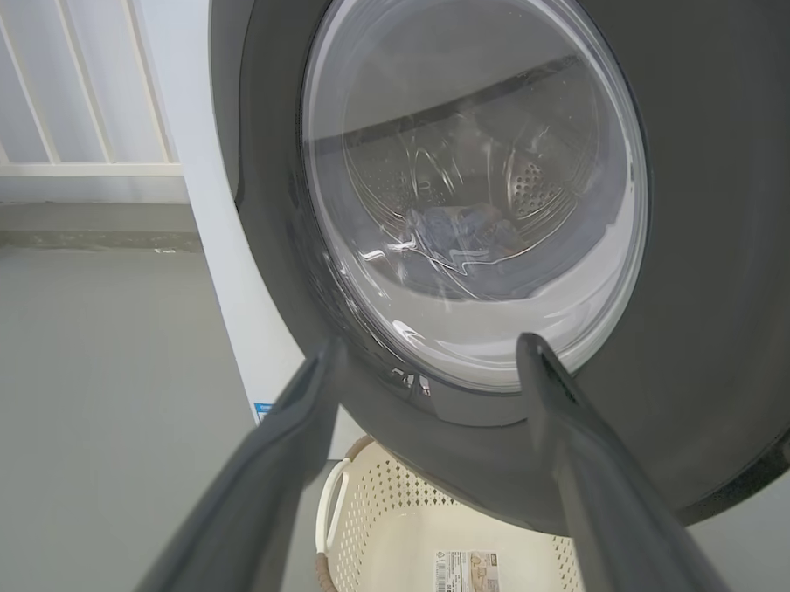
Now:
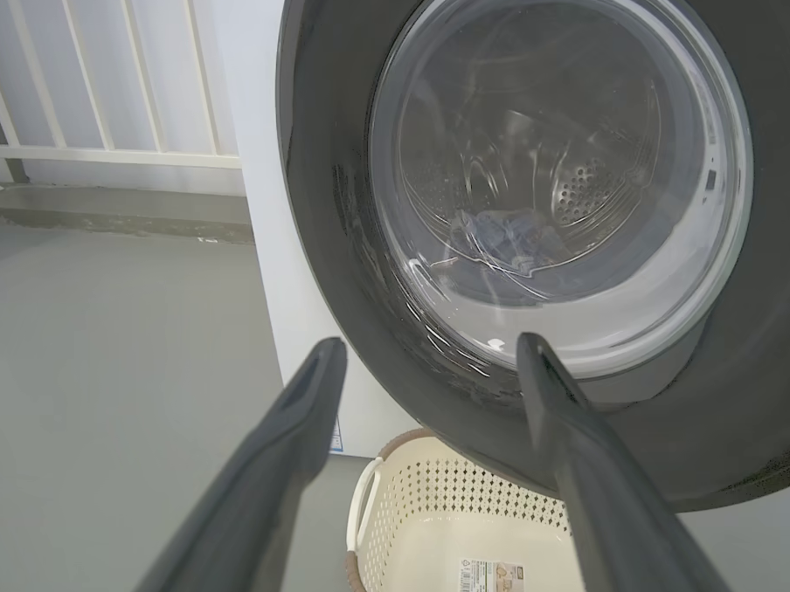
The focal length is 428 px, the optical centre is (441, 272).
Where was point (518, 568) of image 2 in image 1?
[492, 556]
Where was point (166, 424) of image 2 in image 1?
[129, 442]
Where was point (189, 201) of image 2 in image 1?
[143, 211]
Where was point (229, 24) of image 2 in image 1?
[157, 29]
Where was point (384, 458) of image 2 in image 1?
[351, 459]
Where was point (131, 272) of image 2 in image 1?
[86, 289]
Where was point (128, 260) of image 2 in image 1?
[82, 277]
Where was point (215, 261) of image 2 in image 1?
[174, 272]
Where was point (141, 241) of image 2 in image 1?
[95, 256]
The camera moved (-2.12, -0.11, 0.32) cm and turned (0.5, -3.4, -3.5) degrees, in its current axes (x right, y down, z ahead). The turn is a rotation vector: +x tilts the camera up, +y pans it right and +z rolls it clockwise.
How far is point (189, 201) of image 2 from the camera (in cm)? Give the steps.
In image 1: (143, 211)
Lens distortion: small
Corrected for the turn = (143, 211) rotated by (-0.5, 3.4, 3.5) degrees = (184, 200)
Parallax in x = 184 - 189 = -5 px, too small to triangulate
Estimated depth ≈ 118.7 cm
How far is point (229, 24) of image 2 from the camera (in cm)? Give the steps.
In image 1: (157, 29)
Lens distortion: too large to triangulate
Estimated depth ≈ 34.7 cm
